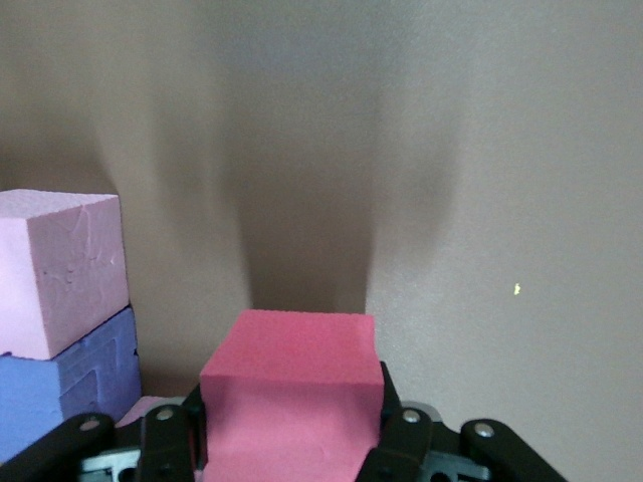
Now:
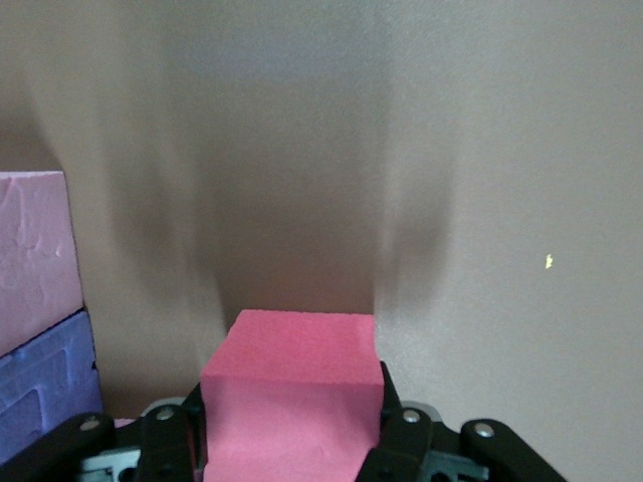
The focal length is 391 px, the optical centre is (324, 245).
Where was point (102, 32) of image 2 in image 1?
[155, 86]
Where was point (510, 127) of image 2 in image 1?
[488, 176]
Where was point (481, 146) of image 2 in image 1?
[463, 190]
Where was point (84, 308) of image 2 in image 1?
[130, 305]
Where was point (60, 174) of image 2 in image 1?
[116, 197]
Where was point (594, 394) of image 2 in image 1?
[553, 401]
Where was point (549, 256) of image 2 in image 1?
[518, 284]
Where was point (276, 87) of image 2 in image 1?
[294, 135]
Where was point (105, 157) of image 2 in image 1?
[152, 185]
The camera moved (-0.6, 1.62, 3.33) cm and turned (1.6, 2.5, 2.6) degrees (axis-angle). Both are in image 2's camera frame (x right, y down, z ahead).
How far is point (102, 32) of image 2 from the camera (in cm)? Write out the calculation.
Match in image 1: (155, 86)
Lens distortion: small
Corrected for the turn = (155, 86) rotated by (-1.6, -2.5, -2.6) degrees = (129, 104)
Parallax in y = 104 − 32 = 72 px
Pixels from centre = 104 − 245 = -141 px
Depth = (focal length × move down − pixels from centre × move ahead) ÷ parallax = (391 × 1.62 − (-141) × 3.33) ÷ 72 = (633.42 − (-469.53)) ÷ 72 = 1102.95 ÷ 72 = 15.3 cm
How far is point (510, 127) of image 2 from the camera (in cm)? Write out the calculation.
Match in image 1: (488, 176)
Lens distortion: small
Corrected for the turn = (488, 176) rotated by (-1.6, -2.5, -2.6) degrees = (465, 181)
Parallax in y = 181 − 127 = 54 px
Pixels from centre = 181 − 245 = -64 px
Depth = (focal length × move down − pixels from centre × move ahead) ÷ parallax = (391 × 1.62 − (-64) × 3.33) ÷ 54 = (633.42 − (-213.12)) ÷ 54 = 846.54 ÷ 54 = 15.7 cm
